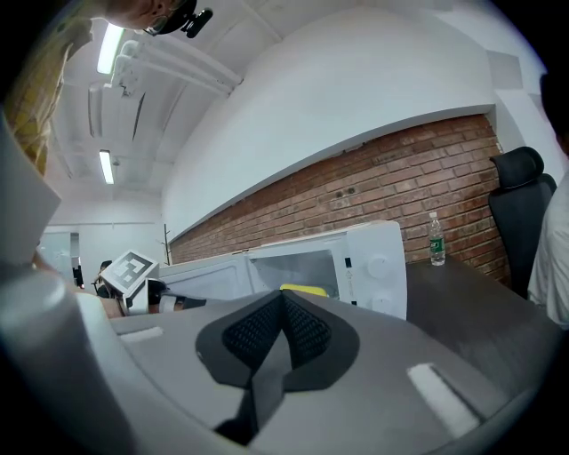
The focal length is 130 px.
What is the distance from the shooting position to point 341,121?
56.9 cm

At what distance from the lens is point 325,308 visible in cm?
7.5

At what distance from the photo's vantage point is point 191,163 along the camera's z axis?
1.661 metres

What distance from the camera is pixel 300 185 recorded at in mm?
859

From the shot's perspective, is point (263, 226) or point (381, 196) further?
point (263, 226)

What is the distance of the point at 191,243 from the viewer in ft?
6.570

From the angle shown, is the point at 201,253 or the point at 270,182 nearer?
the point at 270,182

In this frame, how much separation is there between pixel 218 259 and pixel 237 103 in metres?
1.536

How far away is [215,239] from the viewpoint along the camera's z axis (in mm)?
1500

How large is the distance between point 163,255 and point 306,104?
4710mm

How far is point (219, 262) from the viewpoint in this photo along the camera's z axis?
0.362 metres

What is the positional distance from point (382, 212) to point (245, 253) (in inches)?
26.61

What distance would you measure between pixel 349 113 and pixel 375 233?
70.9cm

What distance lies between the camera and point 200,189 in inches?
56.91

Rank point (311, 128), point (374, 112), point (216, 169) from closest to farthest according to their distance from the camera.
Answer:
point (374, 112) < point (311, 128) < point (216, 169)

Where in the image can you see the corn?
(306, 289)

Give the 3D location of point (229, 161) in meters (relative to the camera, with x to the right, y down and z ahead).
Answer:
(-0.493, -0.575, 1.088)

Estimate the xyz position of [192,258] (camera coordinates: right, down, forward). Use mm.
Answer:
(-1596, 567, 2023)
